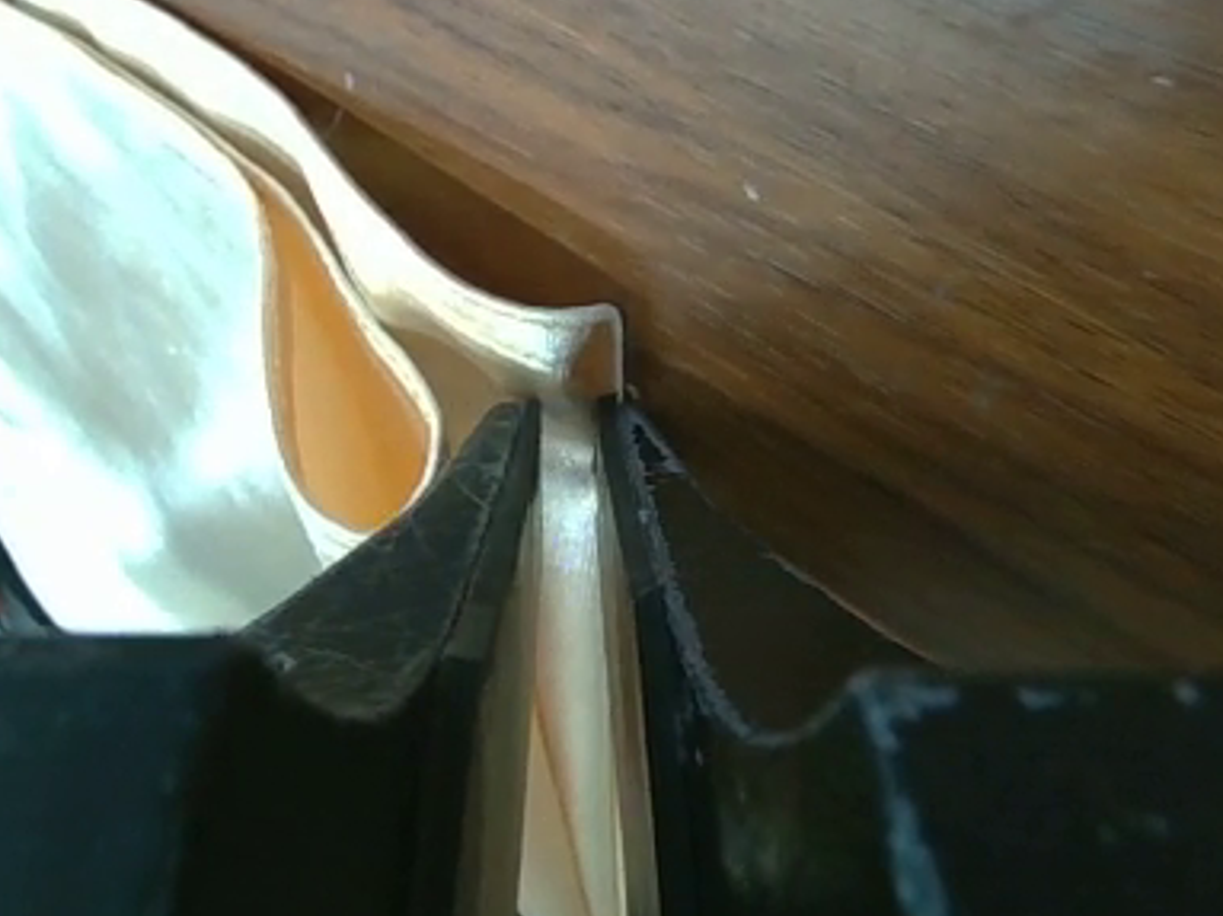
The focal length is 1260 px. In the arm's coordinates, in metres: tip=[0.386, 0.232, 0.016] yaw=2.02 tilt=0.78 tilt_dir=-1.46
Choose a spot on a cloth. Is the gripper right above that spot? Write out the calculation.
Cloth: at (221, 375)
Spot straight below the gripper: (576, 418)
Error right in the image ~ -0.095 m
Error up in the image ~ -0.053 m (measured parallel to the ground, though from here the point appears above the landing spot)
Image right, in the arm's axes = (cos(yaw), sin(yaw)) = (cos(2.02), sin(2.02)) = (-0.434, 0.901)
Image up, in the arm's axes = (-sin(yaw), cos(yaw)) = (-0.901, -0.434)
Move = error right * image right + error up * image up = -0.095 * (-0.434, 0.901) + (-0.053) * (-0.901, -0.434) = (0.089, -0.063) m
Target = tip + move = (0.386, 0.232) + (0.089, -0.063) = (0.475, 0.169) m
Length of the move = sqrt(0.089**2 + (-0.063)**2) = 0.109 m
Lined up (within 0.02 m)? 0.109 >= 0.02, so no
